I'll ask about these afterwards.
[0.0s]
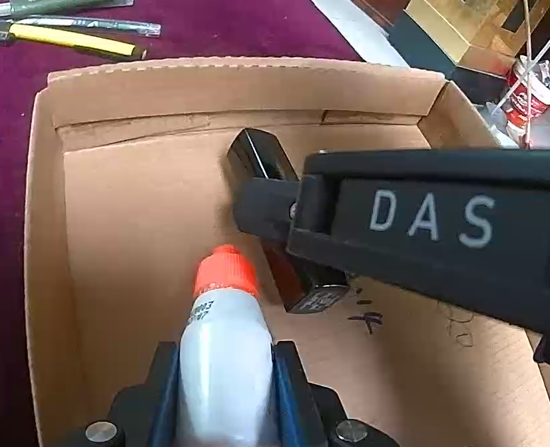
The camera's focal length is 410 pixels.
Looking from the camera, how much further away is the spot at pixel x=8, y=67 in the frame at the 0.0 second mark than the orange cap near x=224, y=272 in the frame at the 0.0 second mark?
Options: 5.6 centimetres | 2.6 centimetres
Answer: 5.6 centimetres
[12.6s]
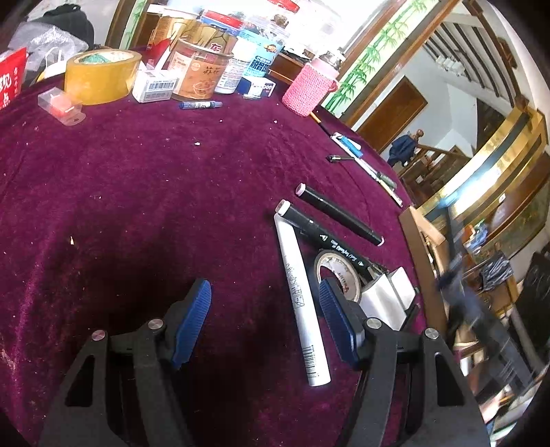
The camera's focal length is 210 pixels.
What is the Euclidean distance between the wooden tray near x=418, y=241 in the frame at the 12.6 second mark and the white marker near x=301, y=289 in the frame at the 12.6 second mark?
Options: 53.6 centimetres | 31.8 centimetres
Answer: 31.8 centimetres
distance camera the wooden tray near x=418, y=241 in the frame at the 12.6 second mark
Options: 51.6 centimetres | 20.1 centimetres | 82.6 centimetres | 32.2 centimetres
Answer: 32.2 centimetres
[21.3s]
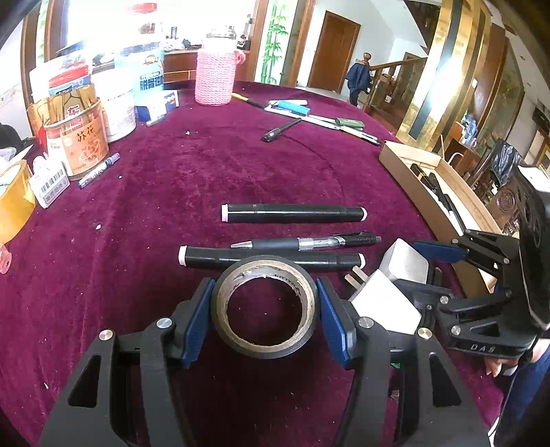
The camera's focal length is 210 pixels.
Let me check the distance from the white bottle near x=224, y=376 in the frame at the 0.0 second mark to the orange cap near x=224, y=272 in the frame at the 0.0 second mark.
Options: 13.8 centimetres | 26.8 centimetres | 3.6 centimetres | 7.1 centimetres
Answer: 3.6 centimetres
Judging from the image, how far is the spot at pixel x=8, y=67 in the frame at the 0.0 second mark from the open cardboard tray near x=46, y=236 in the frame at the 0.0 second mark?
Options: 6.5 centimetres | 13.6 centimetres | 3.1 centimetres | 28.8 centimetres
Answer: 13.6 centimetres
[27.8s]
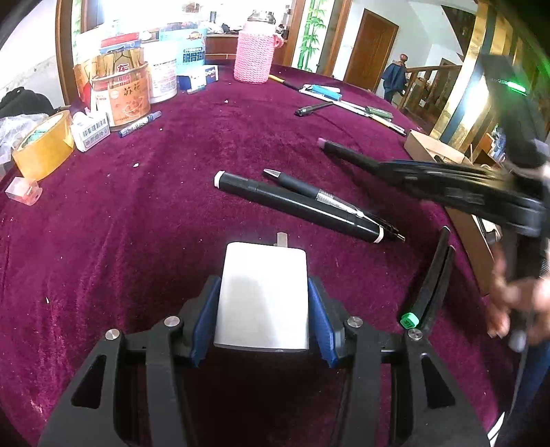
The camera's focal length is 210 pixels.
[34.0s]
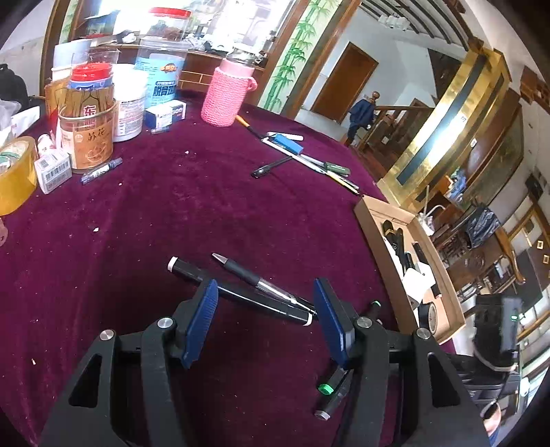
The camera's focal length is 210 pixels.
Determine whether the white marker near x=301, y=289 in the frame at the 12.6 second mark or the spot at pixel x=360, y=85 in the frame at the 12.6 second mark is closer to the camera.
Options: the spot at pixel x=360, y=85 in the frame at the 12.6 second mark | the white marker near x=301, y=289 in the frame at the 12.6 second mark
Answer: the white marker near x=301, y=289 in the frame at the 12.6 second mark
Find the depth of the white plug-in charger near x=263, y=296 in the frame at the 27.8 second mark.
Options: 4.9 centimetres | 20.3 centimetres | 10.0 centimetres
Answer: 10.0 centimetres
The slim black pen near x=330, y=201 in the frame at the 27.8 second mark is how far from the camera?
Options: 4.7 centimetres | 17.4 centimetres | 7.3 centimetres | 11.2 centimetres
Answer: 17.4 centimetres
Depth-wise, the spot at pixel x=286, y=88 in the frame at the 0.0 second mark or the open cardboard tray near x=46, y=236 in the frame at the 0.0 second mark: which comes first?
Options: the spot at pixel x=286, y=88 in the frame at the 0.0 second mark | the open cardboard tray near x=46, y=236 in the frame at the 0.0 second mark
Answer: the open cardboard tray near x=46, y=236 in the frame at the 0.0 second mark
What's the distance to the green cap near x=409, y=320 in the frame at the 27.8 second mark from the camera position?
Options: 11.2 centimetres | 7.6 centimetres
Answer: 11.2 centimetres
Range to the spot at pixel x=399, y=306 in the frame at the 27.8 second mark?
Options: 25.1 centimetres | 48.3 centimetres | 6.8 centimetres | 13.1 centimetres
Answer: 13.1 centimetres
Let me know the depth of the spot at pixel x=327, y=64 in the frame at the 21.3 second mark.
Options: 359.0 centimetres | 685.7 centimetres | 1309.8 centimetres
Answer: 359.0 centimetres
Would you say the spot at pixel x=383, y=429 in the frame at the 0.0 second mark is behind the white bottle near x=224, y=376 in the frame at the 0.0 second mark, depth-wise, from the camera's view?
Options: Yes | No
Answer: Yes
